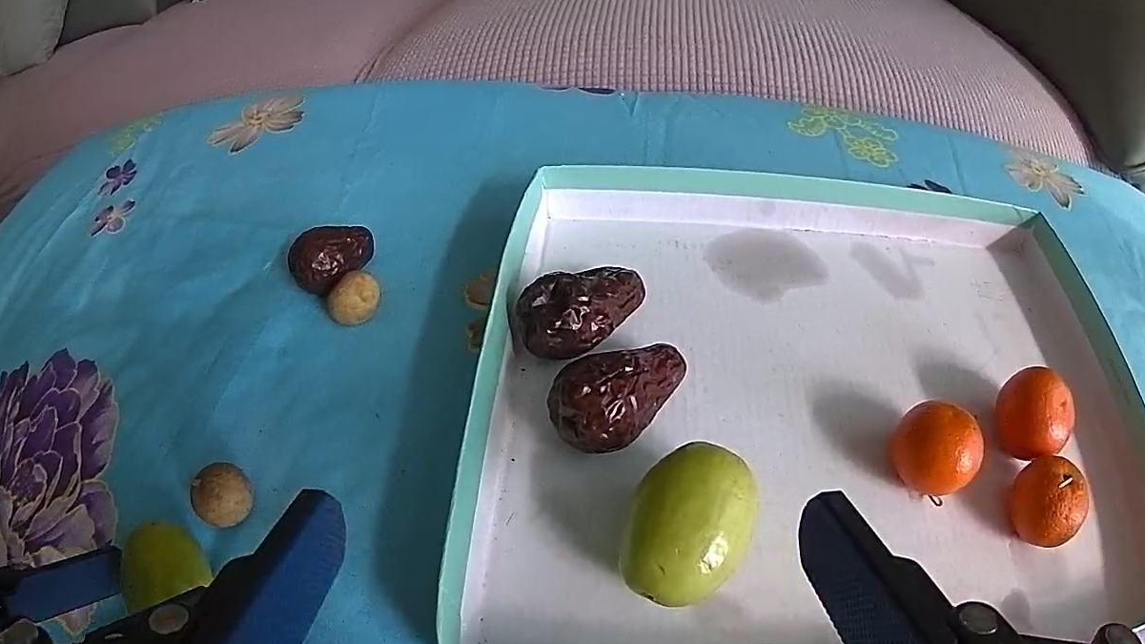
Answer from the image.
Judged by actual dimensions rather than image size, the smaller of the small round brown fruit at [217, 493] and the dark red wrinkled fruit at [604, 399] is the small round brown fruit.
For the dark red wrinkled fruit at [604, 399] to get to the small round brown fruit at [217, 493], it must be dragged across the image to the left.
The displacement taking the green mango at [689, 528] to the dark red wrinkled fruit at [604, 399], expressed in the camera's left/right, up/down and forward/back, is 2.2 centimeters to the left, 3.2 centimeters up and 3.3 centimeters forward.
